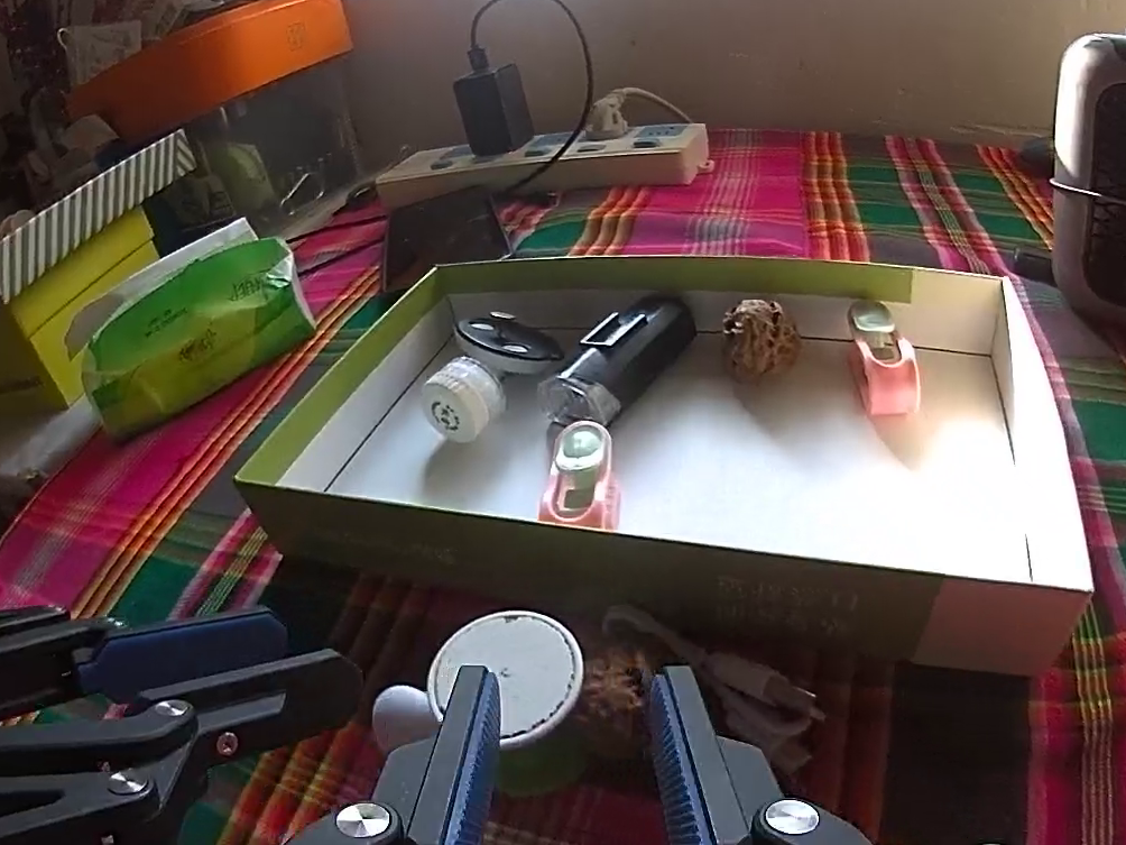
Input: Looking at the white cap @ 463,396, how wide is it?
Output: About 2.9 centimeters.
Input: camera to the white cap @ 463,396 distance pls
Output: About 23.1 centimeters.
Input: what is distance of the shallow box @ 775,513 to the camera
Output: About 19.9 centimeters.
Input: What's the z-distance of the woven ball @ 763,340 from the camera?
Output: About 22.5 centimeters.
